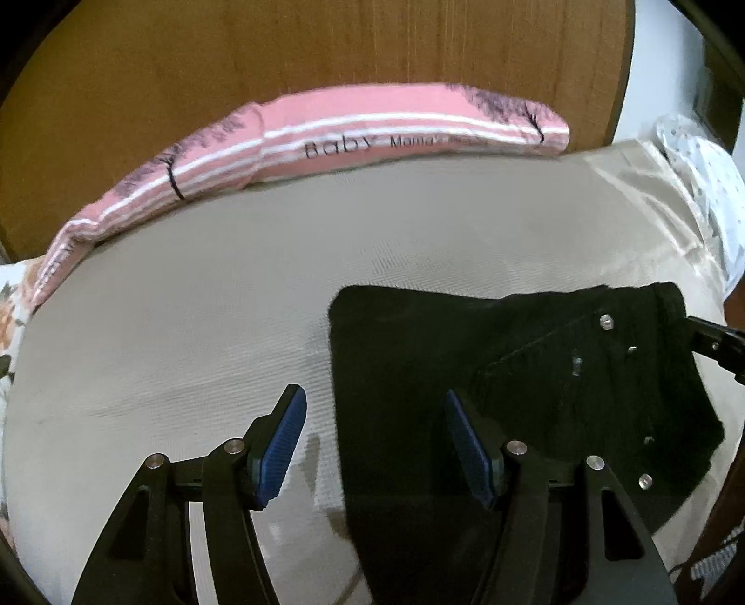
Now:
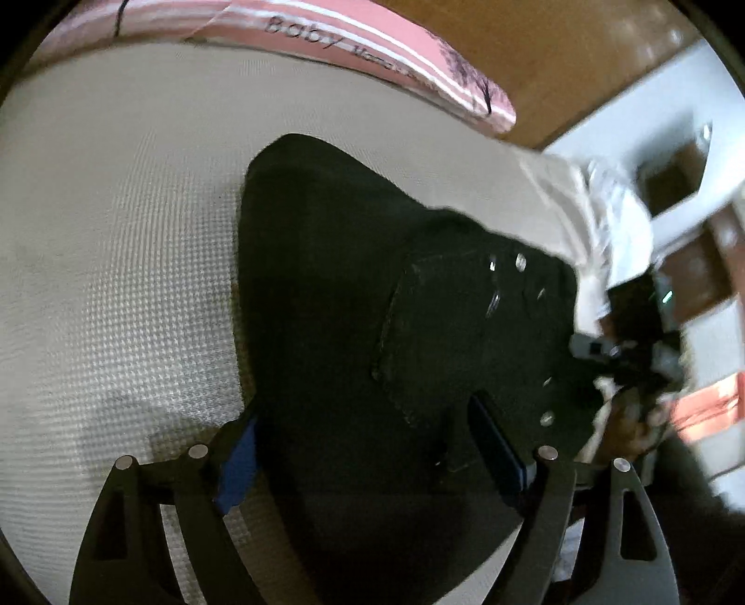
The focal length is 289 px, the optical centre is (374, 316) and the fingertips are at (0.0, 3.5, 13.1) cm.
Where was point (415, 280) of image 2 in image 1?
[486, 389]
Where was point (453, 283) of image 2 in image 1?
[528, 377]
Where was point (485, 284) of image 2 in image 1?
[564, 365]
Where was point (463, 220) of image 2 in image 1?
[534, 303]
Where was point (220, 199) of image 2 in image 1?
[313, 343]
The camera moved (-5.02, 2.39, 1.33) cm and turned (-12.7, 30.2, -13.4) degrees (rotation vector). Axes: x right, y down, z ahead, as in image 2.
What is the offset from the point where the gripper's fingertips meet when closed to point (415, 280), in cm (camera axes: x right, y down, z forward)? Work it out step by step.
Match in image 1: (486, 389)
Lens distortion: small
Without the rotation = (486, 389) rotated by (12.7, -30.2, 13.4) degrees = (317, 325)
Disparity in x = 317 - 415 = -98 px
Pixels from centre = 317 - 374 = -57 px
Depth = (focal length · move right - pixels from centre · move ahead) / disparity = (289 · (-5.02) - (-57) · 1.33) / (-98) = (-1450.78 - (-75.81)) / (-98) = -1374.97 / (-98) = 14.0 cm
Right of the camera = (x - centre x) · depth / focal length = (415 - 374) · 14.0 / 289 = 2.0 cm
Down from the camera = (y - centre y) · depth / focal length = (280 - 316) · 14.0 / 289 = -1.7 cm
From the fingertips = (right, down, depth) - fingertips = (2.0, -1.7, 14.0) - (0.0, 3.5, 13.1) = (2.0, -5.2, 0.9) cm
Would closing now pinch that exact spot? no
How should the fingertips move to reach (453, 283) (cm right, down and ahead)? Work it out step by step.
Match in image 1: (528, 377)
Lens distortion: too large to triangulate
Depth ≈ 15.7 cm
Right of the camera = (x - centre x) · depth / focal length = (453 - 374) · 15.7 / 289 = 4.3 cm
Down from the camera = (y - centre y) · depth / focal length = (283 - 316) · 15.7 / 289 = -1.8 cm
From the fingertips = (right, down, depth) - fingertips = (4.3, -1.8, 15.7) - (0.0, 3.5, 13.1) = (4.3, -5.3, 2.6) cm
Would closing now pinch that exact spot? no
